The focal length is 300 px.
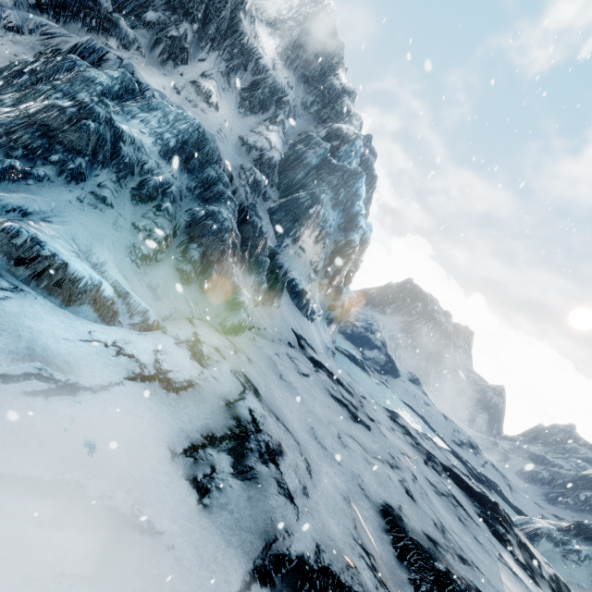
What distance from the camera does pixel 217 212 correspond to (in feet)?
34.6

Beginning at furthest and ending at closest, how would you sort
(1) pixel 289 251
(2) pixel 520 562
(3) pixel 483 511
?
(1) pixel 289 251
(3) pixel 483 511
(2) pixel 520 562

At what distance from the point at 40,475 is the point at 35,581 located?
989mm

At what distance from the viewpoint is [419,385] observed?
2164 inches

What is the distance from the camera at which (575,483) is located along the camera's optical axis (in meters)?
55.0

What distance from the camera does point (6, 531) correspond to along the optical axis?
9.23 ft

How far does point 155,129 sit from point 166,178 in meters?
1.95

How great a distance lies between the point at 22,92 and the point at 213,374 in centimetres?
1027

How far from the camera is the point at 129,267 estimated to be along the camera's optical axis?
761cm

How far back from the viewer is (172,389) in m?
5.87

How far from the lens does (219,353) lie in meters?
8.25

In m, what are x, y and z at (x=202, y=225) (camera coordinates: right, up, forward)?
(-3.21, 2.42, 10.12)

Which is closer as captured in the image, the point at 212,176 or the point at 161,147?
the point at 161,147

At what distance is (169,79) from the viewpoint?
767 inches

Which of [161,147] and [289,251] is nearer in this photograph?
[161,147]

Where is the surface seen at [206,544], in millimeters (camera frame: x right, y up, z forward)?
(-1184, -3294, 3926)

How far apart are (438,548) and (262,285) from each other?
1108 centimetres

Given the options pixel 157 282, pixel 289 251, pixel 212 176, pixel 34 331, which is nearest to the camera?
pixel 34 331

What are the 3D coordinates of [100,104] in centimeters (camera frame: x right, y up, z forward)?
(-522, 509, 789)

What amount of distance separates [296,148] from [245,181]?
27.9ft

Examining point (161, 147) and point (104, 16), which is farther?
point (104, 16)

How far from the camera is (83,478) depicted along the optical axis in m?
3.59

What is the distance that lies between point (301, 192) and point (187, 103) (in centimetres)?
999
